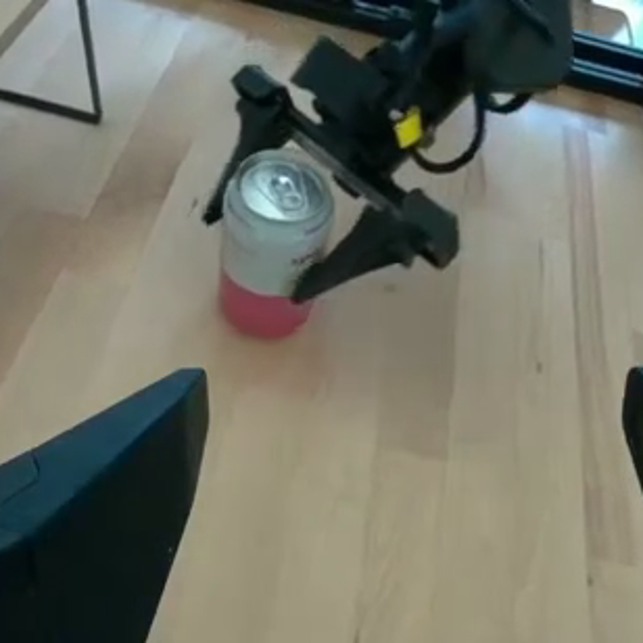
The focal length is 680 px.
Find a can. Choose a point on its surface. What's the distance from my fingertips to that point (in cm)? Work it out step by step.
Where the fingertips would meet: pixel (409, 396), depth: about 11.0 cm
Can: pixel (278, 197), depth: about 39.5 cm
Forward = object depth - fingertip depth = 39.5 - 11.0 = 28.5 cm
Right of the fingertips: about -4.9 cm
Down from the fingertips: about -6.6 cm
Distance = sqrt(forward^2 + right^2 + down^2) = sqrt(28.5^2 + (-4.9)^2 + (-6.6)^2) = 29.7 cm
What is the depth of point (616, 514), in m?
0.442
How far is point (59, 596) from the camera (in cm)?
6.4
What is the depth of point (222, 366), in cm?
44.8
